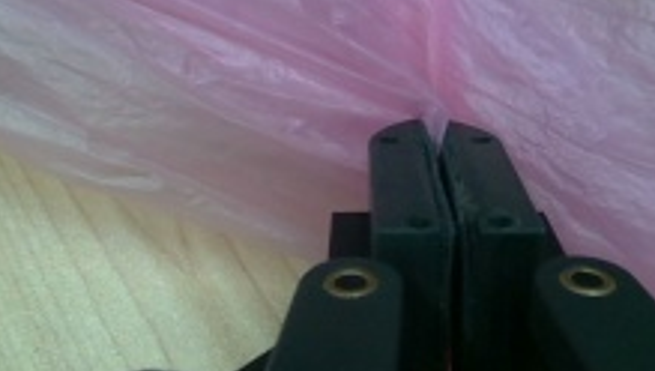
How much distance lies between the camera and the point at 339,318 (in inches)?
2.57

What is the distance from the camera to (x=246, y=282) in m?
0.112

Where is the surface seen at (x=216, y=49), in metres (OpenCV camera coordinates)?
(-0.019, -0.024, 0.114)

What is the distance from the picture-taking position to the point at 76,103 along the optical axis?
0.361ft

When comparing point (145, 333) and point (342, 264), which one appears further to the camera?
point (145, 333)

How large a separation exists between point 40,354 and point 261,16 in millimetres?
68

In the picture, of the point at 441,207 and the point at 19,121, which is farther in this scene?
the point at 19,121

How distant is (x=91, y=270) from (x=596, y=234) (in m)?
0.083

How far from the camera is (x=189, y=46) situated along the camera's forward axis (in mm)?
114

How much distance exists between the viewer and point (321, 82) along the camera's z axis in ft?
0.363

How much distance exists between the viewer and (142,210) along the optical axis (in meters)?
0.116

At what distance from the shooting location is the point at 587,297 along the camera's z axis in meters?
0.066

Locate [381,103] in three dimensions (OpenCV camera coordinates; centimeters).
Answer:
(0.9, -1.4, 11.1)

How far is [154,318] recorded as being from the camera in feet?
0.365

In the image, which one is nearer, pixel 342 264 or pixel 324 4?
pixel 342 264
